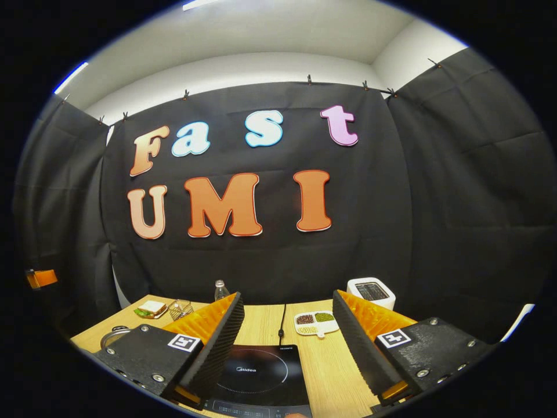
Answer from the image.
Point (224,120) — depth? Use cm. 89.0 centimeters.
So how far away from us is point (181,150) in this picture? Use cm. 88.2 centimeters.
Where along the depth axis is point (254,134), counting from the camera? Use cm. 87.7 centimeters.
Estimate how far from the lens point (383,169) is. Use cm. 84.4 centimeters.
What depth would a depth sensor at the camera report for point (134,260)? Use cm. 85.5 centimeters.
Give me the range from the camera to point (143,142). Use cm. 88.5 centimeters.
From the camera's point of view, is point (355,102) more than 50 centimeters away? Yep.
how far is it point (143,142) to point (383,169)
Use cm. 144.5 centimeters.
